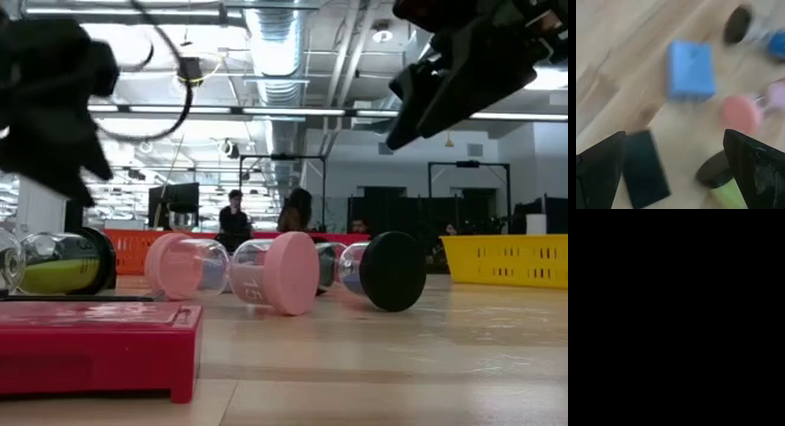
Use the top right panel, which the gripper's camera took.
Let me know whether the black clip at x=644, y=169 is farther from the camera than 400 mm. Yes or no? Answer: No
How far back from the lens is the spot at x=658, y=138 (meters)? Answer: 0.185 m
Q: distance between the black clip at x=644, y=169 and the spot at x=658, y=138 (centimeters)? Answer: 3.6 cm
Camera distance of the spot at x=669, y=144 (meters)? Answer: 0.188 m
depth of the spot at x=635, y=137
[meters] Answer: 0.163 m
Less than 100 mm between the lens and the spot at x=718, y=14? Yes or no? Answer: No
